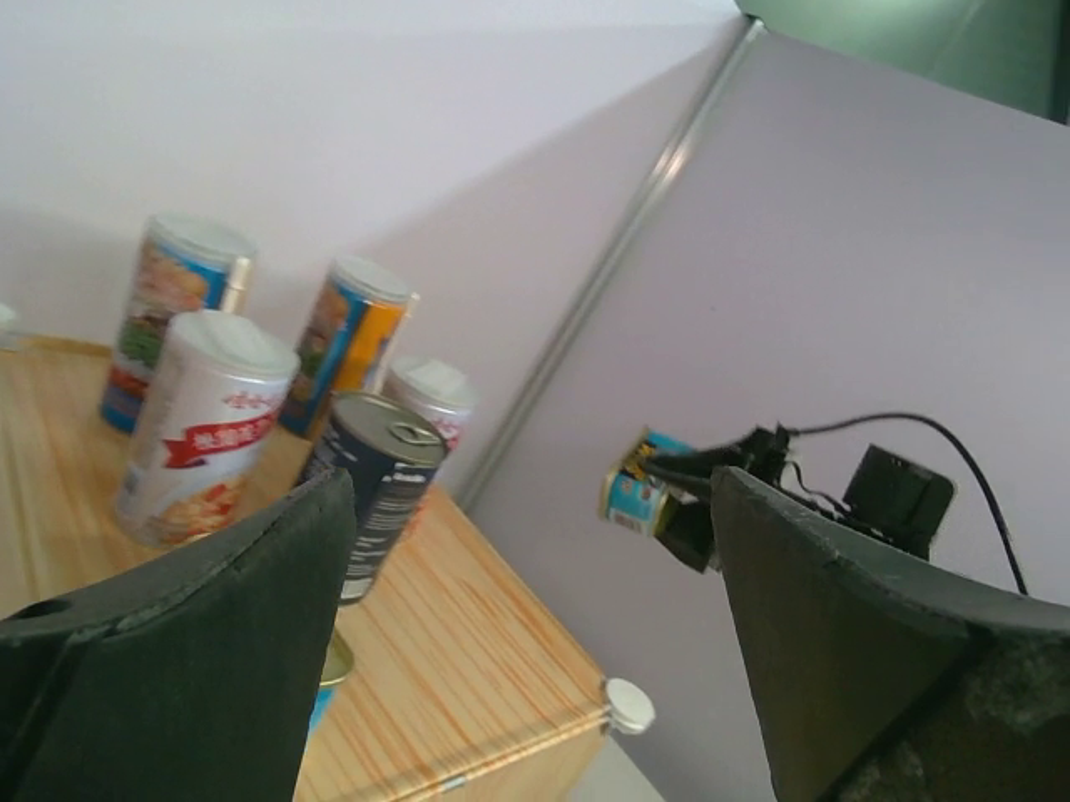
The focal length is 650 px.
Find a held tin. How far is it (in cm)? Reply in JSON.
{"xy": [641, 485], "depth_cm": 54.0}
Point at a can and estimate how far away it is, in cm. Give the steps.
Pixel: (201, 426)
Edges: (154, 543), (244, 318)
Apparent size = √((244 - 154)² + (543 - 318)²) = 242 px
Real size ≈ 13.3 cm
Depth = focal length · real size / apparent size = 650 · 13.3 / 242 = 35.7 cm
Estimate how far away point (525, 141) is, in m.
0.803
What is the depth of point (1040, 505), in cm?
69.5
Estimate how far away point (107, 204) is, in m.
0.546
